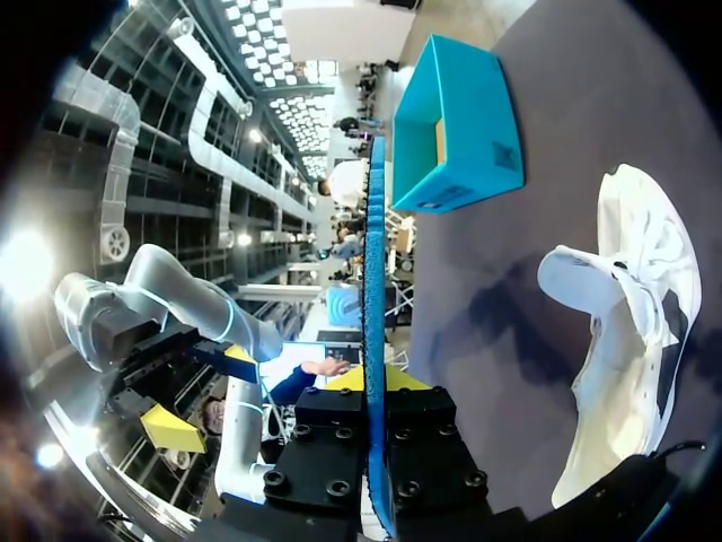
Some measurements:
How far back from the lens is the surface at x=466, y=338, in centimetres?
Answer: 49.1
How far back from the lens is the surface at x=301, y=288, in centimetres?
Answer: 631.3
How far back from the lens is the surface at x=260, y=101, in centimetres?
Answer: 551.5
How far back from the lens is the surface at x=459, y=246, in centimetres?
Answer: 53.9
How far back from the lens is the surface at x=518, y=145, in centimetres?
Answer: 28.5
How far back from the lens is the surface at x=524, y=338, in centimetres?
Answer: 30.6
